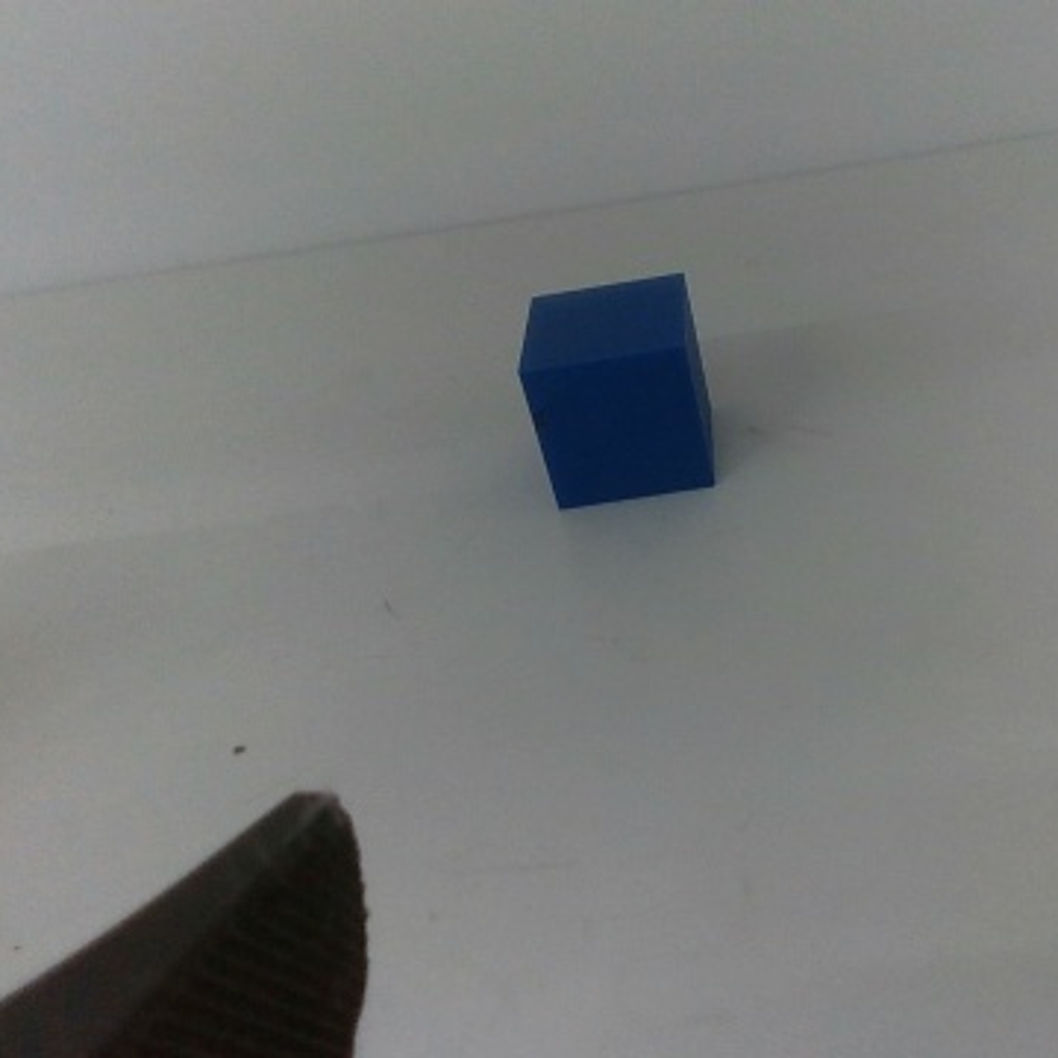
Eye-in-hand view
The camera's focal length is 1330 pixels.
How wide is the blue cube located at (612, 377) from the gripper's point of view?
0.053 m
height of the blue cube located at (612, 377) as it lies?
0.051 m
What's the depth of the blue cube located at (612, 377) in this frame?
0.396 m
